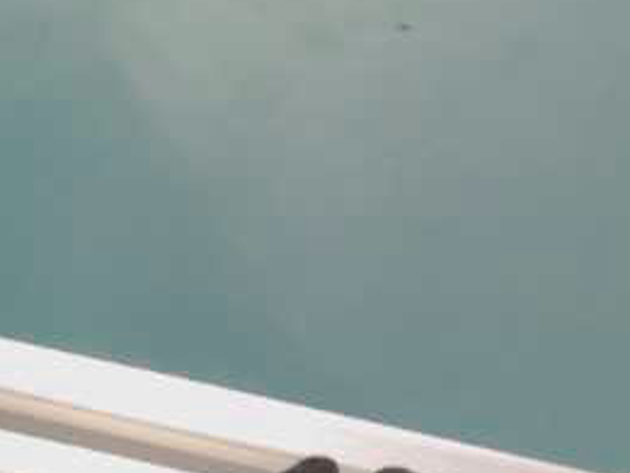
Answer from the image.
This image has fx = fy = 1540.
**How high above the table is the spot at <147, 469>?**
It's 1.0 inches up.

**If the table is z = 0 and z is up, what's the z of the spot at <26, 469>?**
It's 1.0 inches up.

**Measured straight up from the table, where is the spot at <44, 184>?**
Its height is 0.0 inches.

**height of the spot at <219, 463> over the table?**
It's 0.8 inches up.

